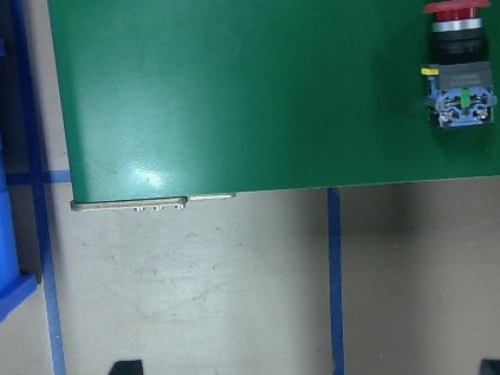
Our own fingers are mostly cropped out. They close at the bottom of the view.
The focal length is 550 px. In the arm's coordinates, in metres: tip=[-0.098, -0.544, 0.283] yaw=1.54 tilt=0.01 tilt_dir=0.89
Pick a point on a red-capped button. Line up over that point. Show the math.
Red-capped button: at (459, 64)
Going straight down, the gripper lands at: (289, 202)
Gap right in the image ≈ 0.107 m
Gap up in the image ≈ 0.101 m
Image right, in the arm's axes = (cos(yaw), sin(yaw)) = (cos(1.54), sin(1.54)) = (0.031, 1.000)
Image up, in the arm's axes = (-sin(yaw), cos(yaw)) = (-1.000, 0.031)
Move = gap right × image right + gap up × image up = 0.107 × (0.031, 1.000) + 0.101 × (-1.000, 0.031) = (-0.098, 0.110) m
New position = tip + move = (-0.098, -0.544) + (-0.098, 0.110) = (-0.196, -0.434) m
Distance to move = √((-0.098)² + 0.110²) = 0.147 m
Already lined up (within 0.02 m)? 0.147 ≥ 0.02, so no
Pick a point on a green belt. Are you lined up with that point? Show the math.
Green belt: at (271, 64)
Going straight down, the gripper lands at: (289, 202)
Gap right in the image ≈ -0.012 m
Gap up in the image ≈ 0.106 m
Image right, in the arm's axes = (cos(yaw), sin(yaw)) = (cos(1.54), sin(1.54)) = (0.031, 1.000)
Image up, in the arm's axes = (-sin(yaw), cos(yaw)) = (-1.000, 0.031)
Move = gap right × image right + gap up × image up = -0.012 × (0.031, 1.000) + 0.106 × (-1.000, 0.031) = (-0.106, -0.009) m
New position = tip + move = (-0.098, -0.544) + (-0.106, -0.009) = (-0.204, -0.553) m
Distance to move = √((-0.106)² + (-0.009)²) = 0.106 m
Lined up (within 0.02 m)? 0.106 ≥ 0.02, so no
